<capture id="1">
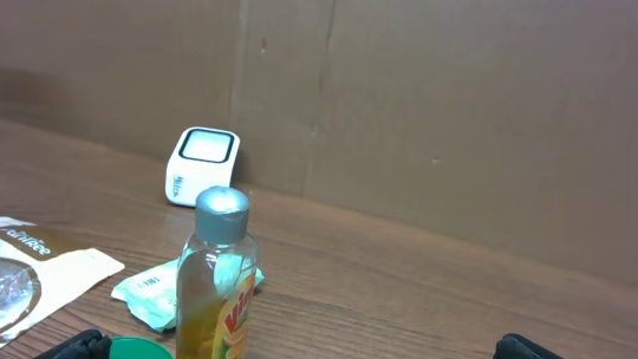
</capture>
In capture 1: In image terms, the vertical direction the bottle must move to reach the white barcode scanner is up.
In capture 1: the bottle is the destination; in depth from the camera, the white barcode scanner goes closer
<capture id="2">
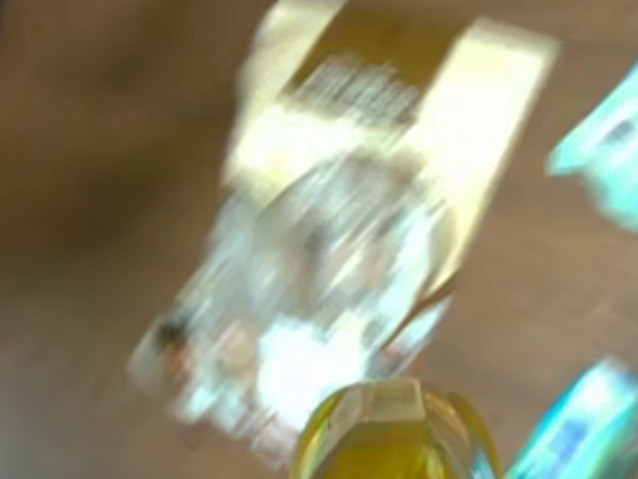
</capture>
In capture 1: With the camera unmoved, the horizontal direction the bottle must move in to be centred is right.
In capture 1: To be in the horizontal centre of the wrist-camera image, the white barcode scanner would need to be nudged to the right.
